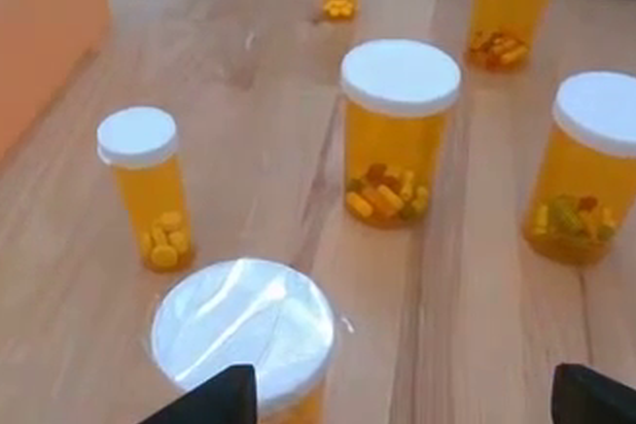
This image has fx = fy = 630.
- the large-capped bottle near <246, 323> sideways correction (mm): 36 to the left
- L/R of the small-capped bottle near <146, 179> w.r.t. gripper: left
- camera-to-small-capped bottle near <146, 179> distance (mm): 215
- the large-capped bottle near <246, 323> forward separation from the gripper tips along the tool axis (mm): 45
